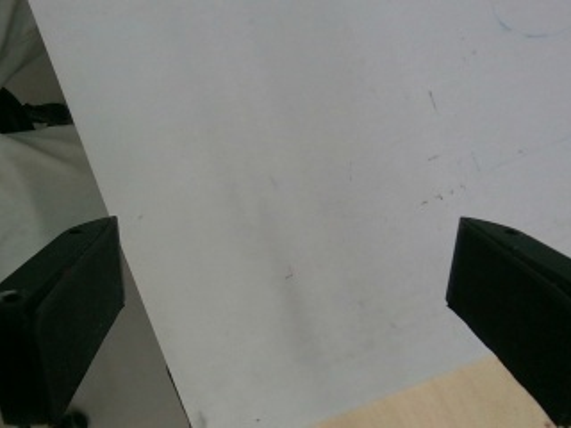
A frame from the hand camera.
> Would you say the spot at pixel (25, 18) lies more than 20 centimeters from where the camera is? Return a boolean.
true
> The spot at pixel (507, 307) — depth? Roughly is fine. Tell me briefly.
The camera is 8 centimeters from the spot at pixel (507, 307).
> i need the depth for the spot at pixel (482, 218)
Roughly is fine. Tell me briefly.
That's 28 centimeters.
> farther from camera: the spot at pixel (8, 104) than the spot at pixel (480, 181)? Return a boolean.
true
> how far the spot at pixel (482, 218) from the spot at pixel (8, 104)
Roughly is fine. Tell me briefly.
Somewhere around 55 centimeters.
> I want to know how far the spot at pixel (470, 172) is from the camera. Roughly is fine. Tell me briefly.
28 centimeters.
